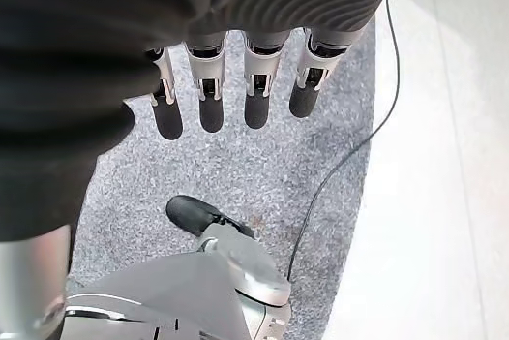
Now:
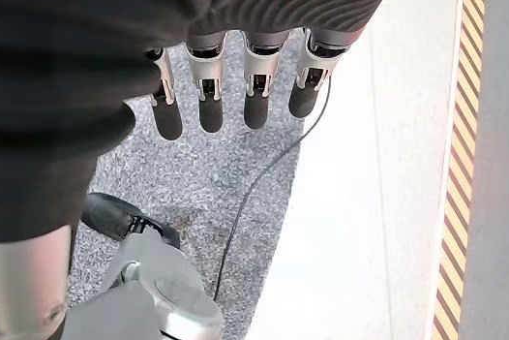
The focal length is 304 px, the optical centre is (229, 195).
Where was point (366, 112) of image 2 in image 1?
[441, 105]
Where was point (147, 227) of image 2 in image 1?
[226, 224]
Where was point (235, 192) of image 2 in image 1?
[305, 191]
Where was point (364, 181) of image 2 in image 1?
[443, 176]
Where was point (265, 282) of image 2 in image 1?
[341, 280]
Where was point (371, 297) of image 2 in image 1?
[459, 299]
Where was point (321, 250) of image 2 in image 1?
[400, 248]
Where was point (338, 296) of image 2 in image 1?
[421, 297]
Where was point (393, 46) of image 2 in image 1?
[466, 35]
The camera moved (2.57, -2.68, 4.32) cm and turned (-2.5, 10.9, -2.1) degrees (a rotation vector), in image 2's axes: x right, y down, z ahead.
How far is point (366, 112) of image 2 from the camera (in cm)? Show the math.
Match in image 1: (441, 105)
Lens distortion: small
With the camera's turn undone = (441, 105) rotated by (2.5, -10.9, 2.1) degrees = (369, 107)
Parallax in y = 107 - 112 = -5 px, too small to triangulate
Depth ~ 76.3 cm
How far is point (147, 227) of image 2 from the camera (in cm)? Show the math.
Match in image 1: (226, 224)
Lens distortion: small
With the camera's turn undone = (226, 224) rotated by (2.5, -10.9, 2.1) degrees = (167, 210)
Parallax in x = 167 - 147 = 20 px
Pixels from centre = 167 - 229 = -62 px
Depth = (focal length * move right - pixels from centre * move ahead) / parallax = (304 * 2.57 - (-62) * 4.32) / 20 = (781.28 - (-267.84)) / 20 = 1049.12 / 20 = 52.5 cm
